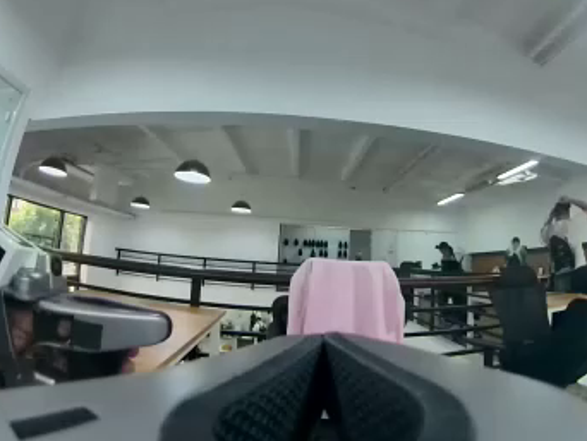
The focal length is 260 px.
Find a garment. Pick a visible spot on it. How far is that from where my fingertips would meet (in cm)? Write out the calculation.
Where the fingertips would meet: pixel (307, 327), depth ≈ 10.7 cm
Garment: pixel (347, 299), depth ≈ 82.7 cm
Forward = object depth − fingertip depth = 82.7 − 10.7 = 72.0 cm
Right of the fingertips ≈ 8.7 cm
Down from the fingertips ≈ 25.8 cm
Straight-line distance = √(forward² + right² + down²) = √(72.0² + 8.7² + 25.8²) = 77.0 cm
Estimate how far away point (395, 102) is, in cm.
209.6
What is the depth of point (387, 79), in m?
2.145
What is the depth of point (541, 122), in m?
2.271
